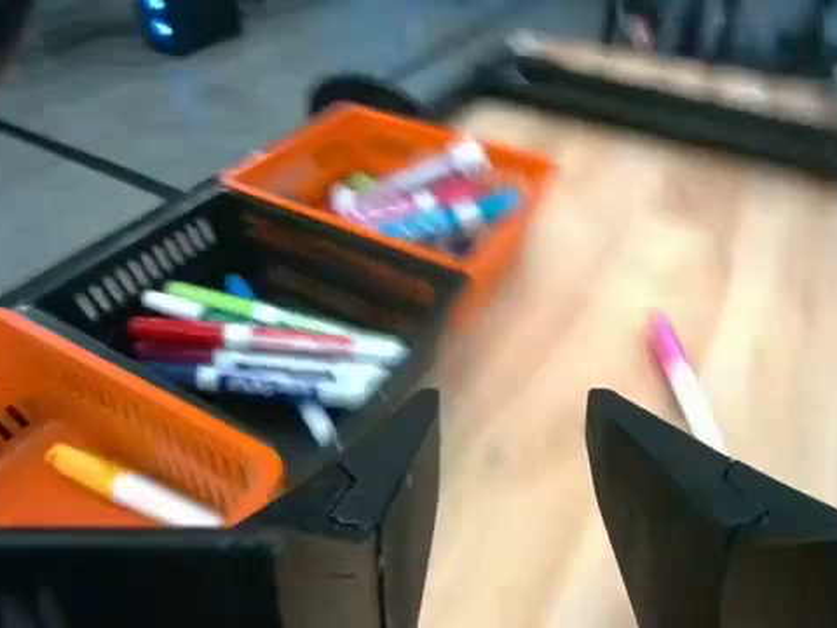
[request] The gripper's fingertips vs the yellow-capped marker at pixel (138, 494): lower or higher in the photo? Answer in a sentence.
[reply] The gripper's fingertips are higher in the photo.
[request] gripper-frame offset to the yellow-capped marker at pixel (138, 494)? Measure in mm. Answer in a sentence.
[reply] Using the gripper's own axes, the move from the fingertips to the yellow-capped marker at pixel (138, 494) is 136 millimetres left, 81 millimetres down and 81 millimetres forward.
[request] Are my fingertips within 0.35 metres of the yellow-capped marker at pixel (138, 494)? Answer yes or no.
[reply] yes
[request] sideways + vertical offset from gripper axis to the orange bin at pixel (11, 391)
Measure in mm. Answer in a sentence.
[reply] The in-plane displacement from the gripper axis to the orange bin at pixel (11, 391) amounts to 198 millimetres left and 51 millimetres down.
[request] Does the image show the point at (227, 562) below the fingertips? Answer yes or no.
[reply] Yes.
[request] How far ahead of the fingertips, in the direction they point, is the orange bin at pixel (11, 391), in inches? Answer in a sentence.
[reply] The gripper's remaining advance to be level with the orange bin at pixel (11, 391) is 4 inches.
